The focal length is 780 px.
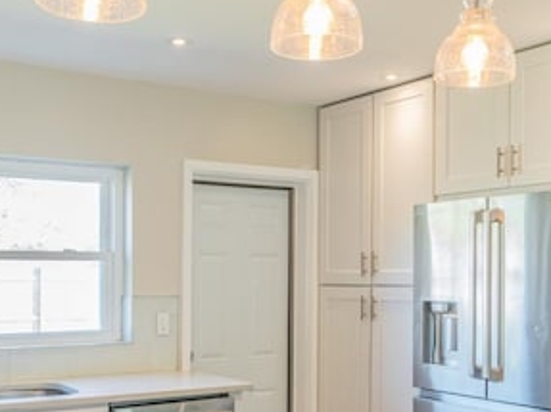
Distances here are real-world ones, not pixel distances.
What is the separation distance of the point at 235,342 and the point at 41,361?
118 centimetres

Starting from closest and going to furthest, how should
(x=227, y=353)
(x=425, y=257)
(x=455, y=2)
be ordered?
(x=455, y=2), (x=425, y=257), (x=227, y=353)

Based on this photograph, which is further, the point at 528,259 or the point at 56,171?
the point at 56,171

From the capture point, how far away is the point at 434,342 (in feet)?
11.6

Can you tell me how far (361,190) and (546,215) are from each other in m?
1.32

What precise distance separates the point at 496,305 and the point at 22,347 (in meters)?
2.15

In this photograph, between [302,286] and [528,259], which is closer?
[528,259]

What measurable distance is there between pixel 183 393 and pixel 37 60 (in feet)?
5.50

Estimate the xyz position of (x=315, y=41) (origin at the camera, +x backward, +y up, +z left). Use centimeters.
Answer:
(-167, 34, -8)

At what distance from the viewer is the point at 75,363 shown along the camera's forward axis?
3.71 metres

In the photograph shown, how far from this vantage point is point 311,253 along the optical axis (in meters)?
4.53

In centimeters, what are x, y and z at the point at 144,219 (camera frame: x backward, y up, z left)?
(-398, -7, 67)

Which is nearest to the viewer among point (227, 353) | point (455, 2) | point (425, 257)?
point (455, 2)

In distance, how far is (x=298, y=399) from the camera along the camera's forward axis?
4.50 metres

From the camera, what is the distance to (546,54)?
3363mm

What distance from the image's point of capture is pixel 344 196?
440cm

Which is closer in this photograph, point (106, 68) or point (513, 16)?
point (513, 16)

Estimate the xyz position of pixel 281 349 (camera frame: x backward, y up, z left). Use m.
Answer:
(-4.57, -0.86, -0.03)

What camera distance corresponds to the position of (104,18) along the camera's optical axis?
150cm

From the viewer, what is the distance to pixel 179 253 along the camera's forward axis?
4064 millimetres

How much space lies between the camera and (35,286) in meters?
3.77

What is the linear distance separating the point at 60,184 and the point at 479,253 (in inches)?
80.6

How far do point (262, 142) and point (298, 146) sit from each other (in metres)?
0.26
